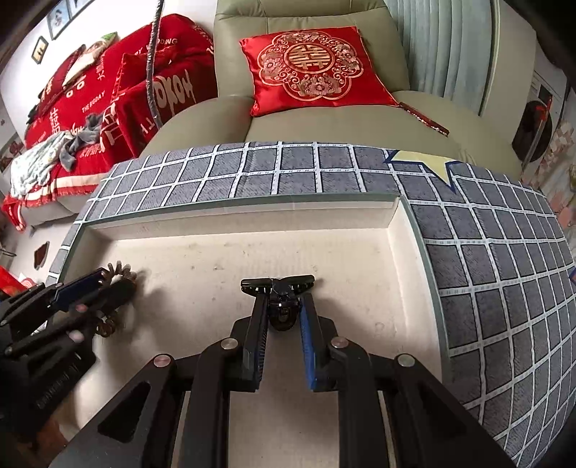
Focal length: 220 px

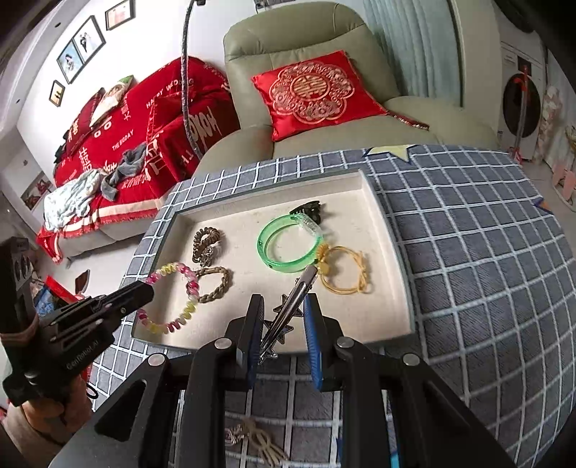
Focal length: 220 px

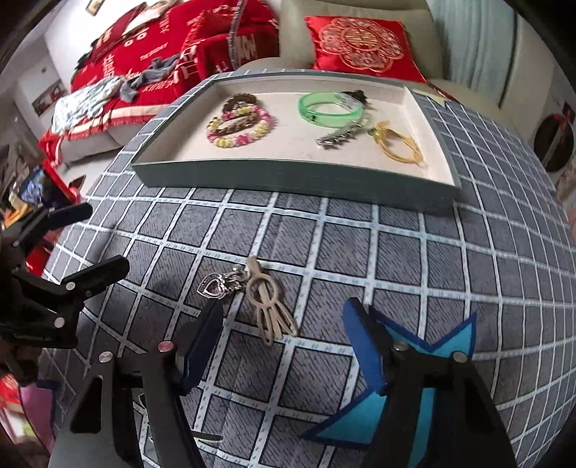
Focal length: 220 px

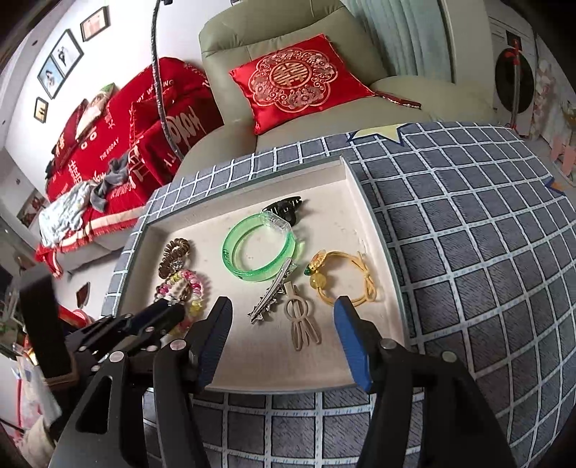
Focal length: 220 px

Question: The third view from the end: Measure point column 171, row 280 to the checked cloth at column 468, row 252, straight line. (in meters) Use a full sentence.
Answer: The direct distance between point column 171, row 280 and the checked cloth at column 468, row 252 works out to 0.38 meters.

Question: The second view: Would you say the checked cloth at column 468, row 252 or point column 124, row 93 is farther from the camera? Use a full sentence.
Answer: Given the checked cloth at column 468, row 252 and point column 124, row 93, the farther one from the lens is point column 124, row 93.

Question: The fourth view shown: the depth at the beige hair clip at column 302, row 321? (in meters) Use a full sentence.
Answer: Measured from the camera, the beige hair clip at column 302, row 321 is 0.17 meters away.

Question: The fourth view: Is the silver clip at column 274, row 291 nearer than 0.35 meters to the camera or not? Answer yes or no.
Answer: Yes.

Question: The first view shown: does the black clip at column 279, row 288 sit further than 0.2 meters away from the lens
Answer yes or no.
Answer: No.

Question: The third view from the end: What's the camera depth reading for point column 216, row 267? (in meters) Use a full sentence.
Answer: The distance between the lens and point column 216, row 267 is 0.26 meters.

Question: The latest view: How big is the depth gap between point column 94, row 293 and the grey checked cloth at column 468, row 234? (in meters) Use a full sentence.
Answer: Compared with the grey checked cloth at column 468, row 234, point column 94, row 293 is farther from the lens by 1.18 meters.

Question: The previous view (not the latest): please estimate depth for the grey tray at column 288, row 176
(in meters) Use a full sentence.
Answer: The grey tray at column 288, row 176 lies at roughly 0.15 meters from the camera.

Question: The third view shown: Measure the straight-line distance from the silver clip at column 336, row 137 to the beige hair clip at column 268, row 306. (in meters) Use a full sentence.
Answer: The estimated distance from the beige hair clip at column 268, row 306 to the silver clip at column 336, row 137 is 0.16 meters.

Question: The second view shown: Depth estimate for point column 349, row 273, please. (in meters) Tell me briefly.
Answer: Point column 349, row 273 is at a depth of 0.22 meters.

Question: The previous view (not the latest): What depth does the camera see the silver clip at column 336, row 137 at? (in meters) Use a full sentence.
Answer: The image puts the silver clip at column 336, row 137 at a depth of 0.19 meters.

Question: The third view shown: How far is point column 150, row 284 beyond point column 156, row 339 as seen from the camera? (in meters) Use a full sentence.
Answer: From the viewpoint, point column 150, row 284 is farther than point column 156, row 339 by approximately 0.02 meters.

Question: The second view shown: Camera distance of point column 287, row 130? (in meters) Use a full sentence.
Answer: In camera coordinates, point column 287, row 130 has a depth of 0.69 meters.

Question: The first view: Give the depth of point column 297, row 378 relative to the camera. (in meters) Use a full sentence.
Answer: The estimated depth of point column 297, row 378 from the camera is 0.11 meters.

